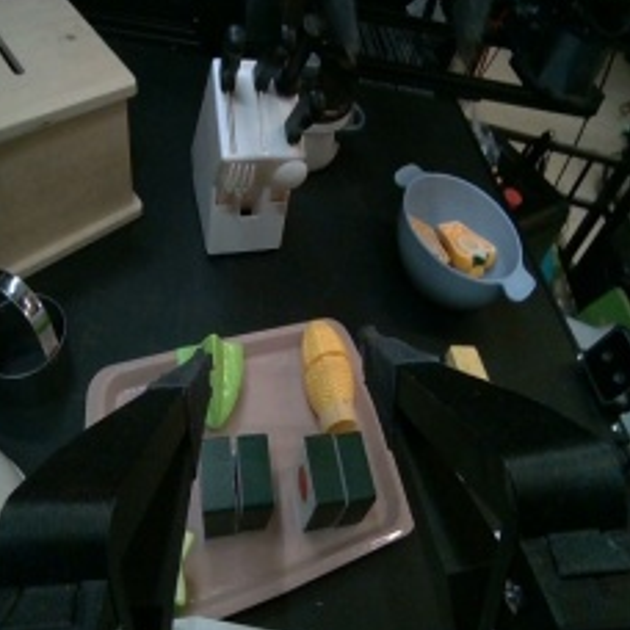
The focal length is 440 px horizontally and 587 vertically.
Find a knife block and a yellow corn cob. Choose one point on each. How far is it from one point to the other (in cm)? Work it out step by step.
Knife block: pixel (258, 172), depth ~ 35.8 cm
Yellow corn cob: pixel (332, 377), depth ~ 31.7 cm
Gap across the image ~ 13.3 cm
Depth gap = 35.8 - 31.7 = 4.1 cm
Distance = sqrt(gap across the image**2 + depth gap**2) = sqrt(13.3**2 + 4.1**2) = 13.9 cm
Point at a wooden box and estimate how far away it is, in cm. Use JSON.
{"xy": [23, 117], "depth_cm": 30.5}
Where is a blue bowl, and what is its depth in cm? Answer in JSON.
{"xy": [457, 239], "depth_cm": 43.3}
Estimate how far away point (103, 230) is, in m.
0.391
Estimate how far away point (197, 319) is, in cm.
36.3
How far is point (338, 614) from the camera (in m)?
0.269
